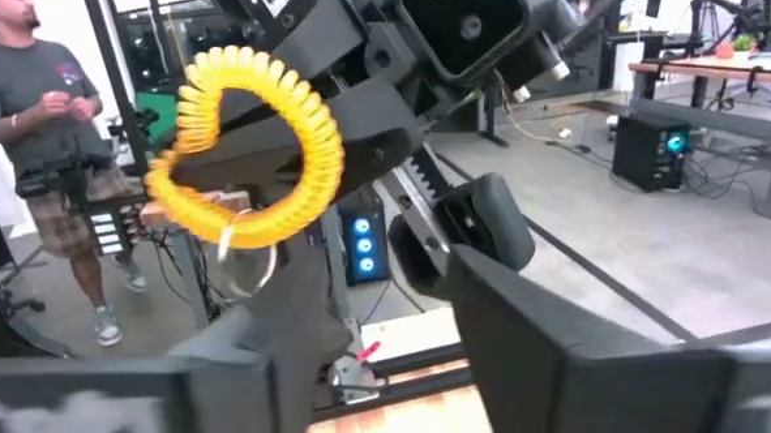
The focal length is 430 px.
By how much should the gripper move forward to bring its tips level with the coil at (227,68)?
About 0.8 centimetres.
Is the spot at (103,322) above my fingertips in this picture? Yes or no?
No.
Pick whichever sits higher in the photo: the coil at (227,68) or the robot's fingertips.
The coil at (227,68).
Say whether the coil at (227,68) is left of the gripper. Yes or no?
Yes.
